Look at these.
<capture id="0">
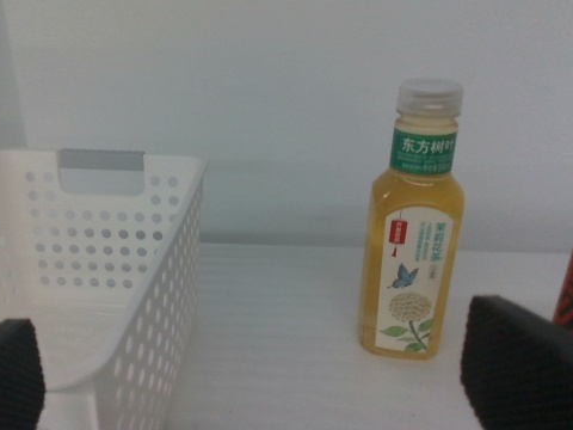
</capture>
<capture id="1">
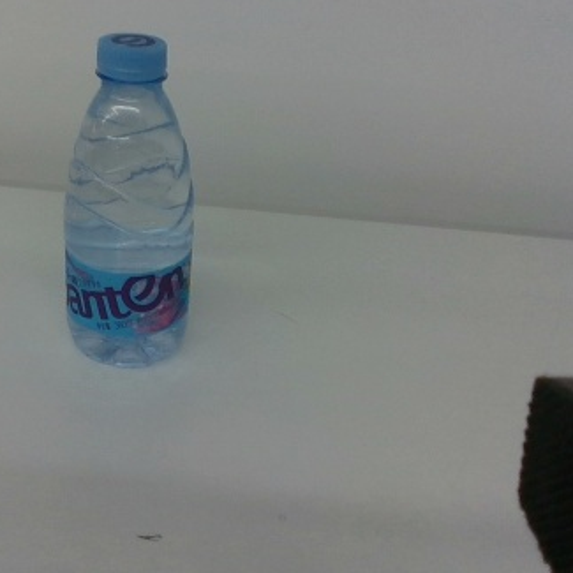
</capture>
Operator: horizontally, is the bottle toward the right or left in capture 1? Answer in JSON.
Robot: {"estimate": "left"}
